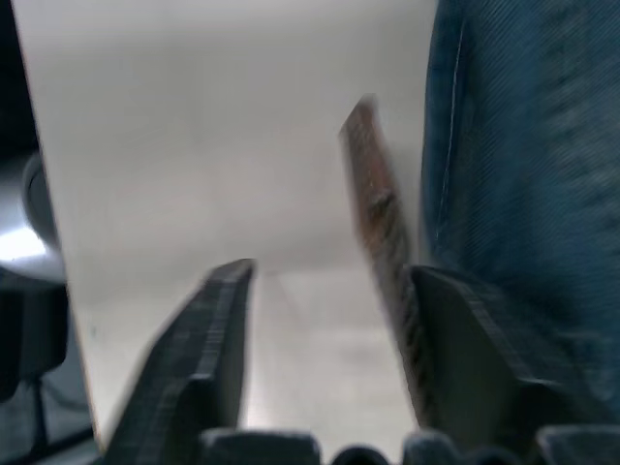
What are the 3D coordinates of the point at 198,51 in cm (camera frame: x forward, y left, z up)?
(12.9, 3.9, 6.2)

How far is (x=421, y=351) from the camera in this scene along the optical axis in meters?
0.085

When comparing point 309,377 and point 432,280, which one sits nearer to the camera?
point 432,280

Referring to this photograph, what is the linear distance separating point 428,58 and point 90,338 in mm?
139

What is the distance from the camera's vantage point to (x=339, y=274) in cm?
11.4

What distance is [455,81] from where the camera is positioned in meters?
0.116

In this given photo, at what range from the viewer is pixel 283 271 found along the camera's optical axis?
116 millimetres

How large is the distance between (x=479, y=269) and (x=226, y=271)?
0.069 metres

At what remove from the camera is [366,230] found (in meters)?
0.106

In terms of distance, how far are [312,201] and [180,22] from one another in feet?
0.262

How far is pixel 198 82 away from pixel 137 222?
5.1 centimetres

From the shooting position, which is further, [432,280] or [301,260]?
[301,260]

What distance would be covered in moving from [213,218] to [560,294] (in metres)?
0.095

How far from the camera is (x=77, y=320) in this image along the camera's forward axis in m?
0.119

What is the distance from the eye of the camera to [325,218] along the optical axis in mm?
117

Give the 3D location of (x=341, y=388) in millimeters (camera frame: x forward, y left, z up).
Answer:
(112, -9, -46)

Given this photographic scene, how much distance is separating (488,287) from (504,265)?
22 millimetres

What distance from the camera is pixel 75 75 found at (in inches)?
5.07

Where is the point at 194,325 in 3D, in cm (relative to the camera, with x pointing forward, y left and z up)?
(6.7, 2.1, -1.6)

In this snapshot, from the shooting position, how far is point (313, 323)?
115 mm

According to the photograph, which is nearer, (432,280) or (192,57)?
(432,280)
